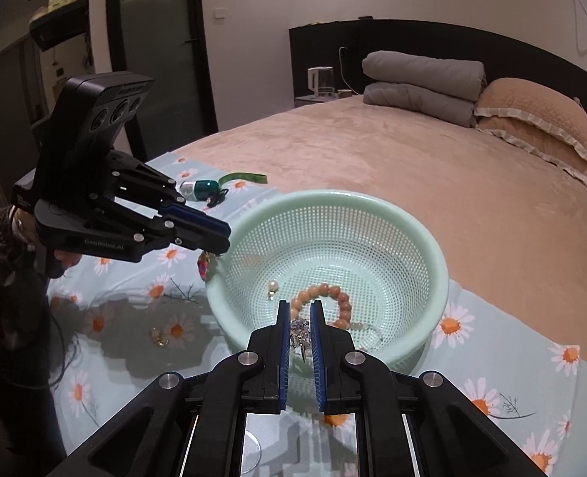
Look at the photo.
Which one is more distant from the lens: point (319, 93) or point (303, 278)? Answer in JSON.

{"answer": "point (319, 93)"}

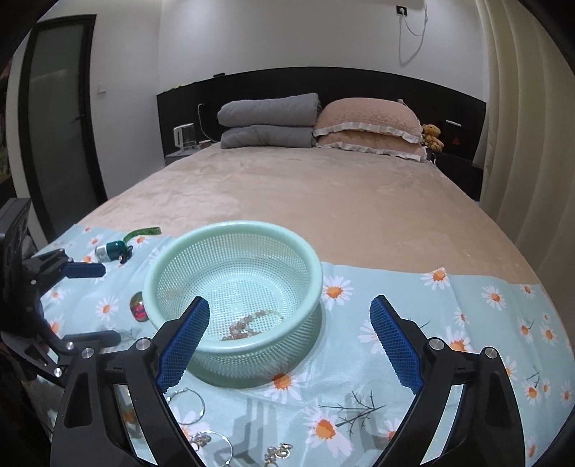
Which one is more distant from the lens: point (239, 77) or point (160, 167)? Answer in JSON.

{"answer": "point (160, 167)"}

